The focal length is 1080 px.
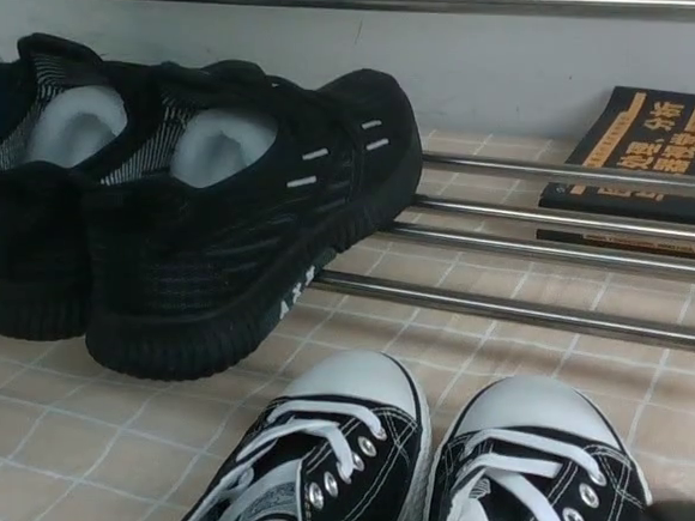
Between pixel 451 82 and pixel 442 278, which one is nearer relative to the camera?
pixel 442 278

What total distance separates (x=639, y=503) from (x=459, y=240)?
192 millimetres

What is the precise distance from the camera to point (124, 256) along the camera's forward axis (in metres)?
0.479

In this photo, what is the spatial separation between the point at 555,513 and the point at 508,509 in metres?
0.020

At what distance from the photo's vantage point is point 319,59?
91.2 centimetres

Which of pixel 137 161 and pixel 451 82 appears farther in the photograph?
pixel 451 82

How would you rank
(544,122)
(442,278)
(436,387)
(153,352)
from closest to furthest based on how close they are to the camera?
(153,352), (436,387), (442,278), (544,122)

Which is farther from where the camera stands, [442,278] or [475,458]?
[442,278]

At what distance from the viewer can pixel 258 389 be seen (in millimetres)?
579

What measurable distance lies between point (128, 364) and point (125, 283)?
1.60 inches

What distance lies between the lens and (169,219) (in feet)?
1.534

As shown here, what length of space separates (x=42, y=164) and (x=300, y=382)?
155 mm

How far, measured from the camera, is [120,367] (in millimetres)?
500

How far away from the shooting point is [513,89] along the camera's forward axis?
858 mm

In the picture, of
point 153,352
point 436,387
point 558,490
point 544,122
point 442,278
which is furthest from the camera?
point 544,122

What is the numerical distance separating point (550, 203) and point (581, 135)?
0.590ft

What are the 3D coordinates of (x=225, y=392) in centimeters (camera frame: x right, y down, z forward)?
(-6.5, 7.1, 57.9)

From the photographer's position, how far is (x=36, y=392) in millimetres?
594

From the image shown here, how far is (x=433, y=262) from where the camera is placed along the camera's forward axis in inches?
26.86

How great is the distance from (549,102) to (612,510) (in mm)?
490

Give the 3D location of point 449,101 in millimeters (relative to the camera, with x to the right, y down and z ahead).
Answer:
(81, -126, 884)

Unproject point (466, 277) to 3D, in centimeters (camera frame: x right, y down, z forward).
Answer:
(7.2, 1.0, 66.4)

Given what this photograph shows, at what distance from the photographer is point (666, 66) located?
0.804 meters
